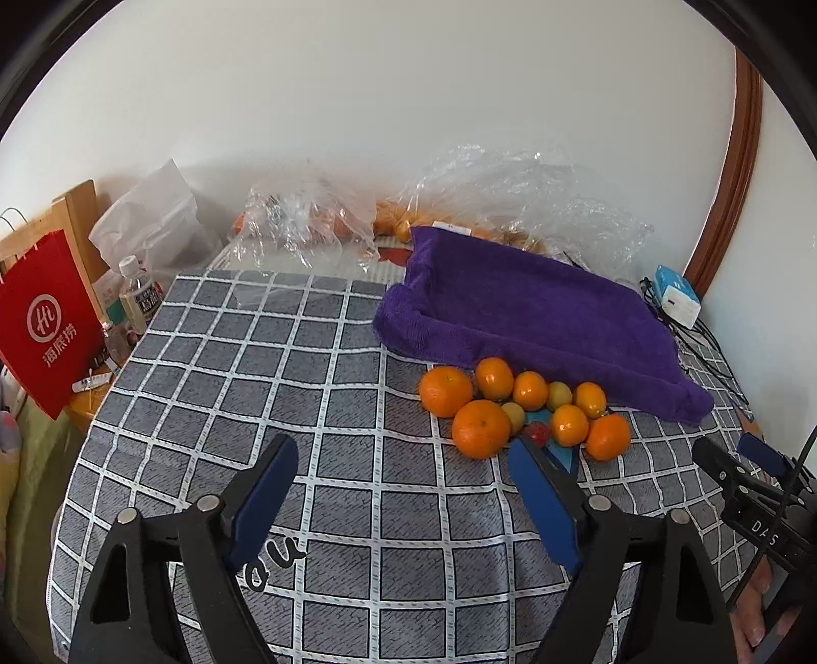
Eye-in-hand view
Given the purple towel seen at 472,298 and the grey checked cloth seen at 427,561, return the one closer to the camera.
It's the grey checked cloth.

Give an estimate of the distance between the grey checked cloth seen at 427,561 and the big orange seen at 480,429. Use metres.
Approximately 0.092m.

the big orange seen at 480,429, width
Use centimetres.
roughly 4.0cm

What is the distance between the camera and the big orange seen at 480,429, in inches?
Roughly 7.8in from the viewpoint.

